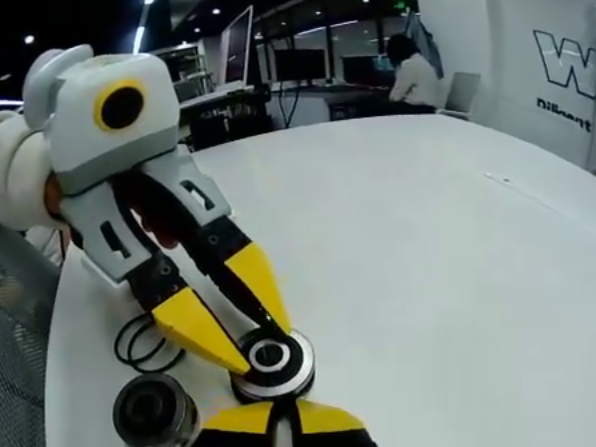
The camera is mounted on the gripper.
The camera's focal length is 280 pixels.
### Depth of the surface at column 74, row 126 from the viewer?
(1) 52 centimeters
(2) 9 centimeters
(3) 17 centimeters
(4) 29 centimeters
(2)

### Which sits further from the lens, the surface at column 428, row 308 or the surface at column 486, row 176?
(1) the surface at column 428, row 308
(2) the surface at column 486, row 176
(2)

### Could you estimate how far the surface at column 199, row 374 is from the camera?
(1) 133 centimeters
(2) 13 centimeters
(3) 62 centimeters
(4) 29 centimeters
(2)

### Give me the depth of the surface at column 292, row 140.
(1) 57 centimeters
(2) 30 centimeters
(1)

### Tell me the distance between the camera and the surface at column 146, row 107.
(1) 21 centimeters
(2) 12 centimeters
(2)

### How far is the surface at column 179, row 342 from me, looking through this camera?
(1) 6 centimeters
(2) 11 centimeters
(2)

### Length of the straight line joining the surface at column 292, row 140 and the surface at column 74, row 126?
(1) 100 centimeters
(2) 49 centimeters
(2)

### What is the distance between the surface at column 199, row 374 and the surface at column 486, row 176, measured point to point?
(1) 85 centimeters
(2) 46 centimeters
(2)

